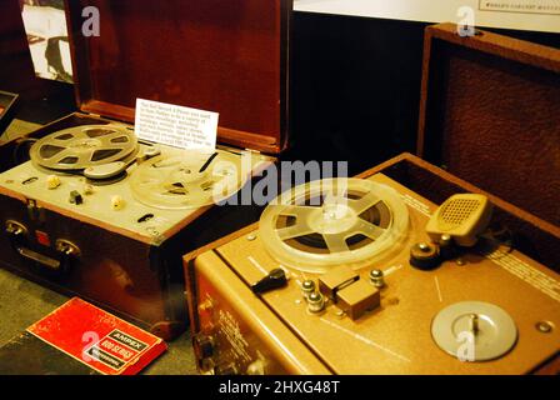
the white information card-the large circular reel at (334,224) closer to camera: the large circular reel
the carrying handle distance to camera: 127 cm
camera-to-red label distance: 120 cm
measured depth of the surface at (353,321): 99 cm
lens-to-surface at (399,115) distance: 138 cm
camera range to the surface at (96,280): 124 cm
